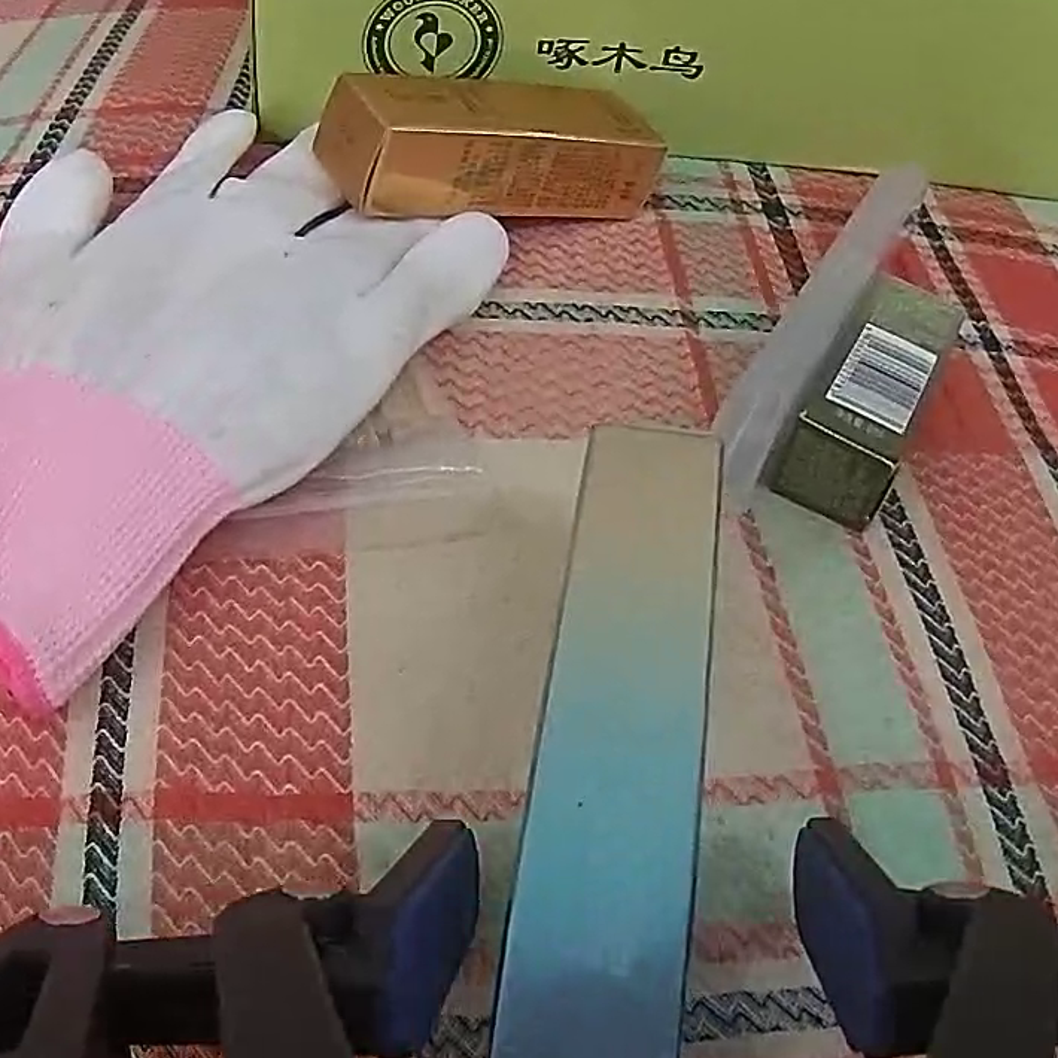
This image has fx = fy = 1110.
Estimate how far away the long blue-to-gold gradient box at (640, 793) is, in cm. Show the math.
Actual span ≈ 2.2 cm
Opposite edges: (529, 782), (701, 800)
Apparent span = sqrt((701 - 529)^2 + (800 - 782)^2) = 173 px
Distance = focal length * actual span / apparent span = 1110 * 2.2 / 173 = 14.1 cm
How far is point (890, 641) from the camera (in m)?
0.210
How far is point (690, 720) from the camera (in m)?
0.144
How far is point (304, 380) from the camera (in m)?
0.204
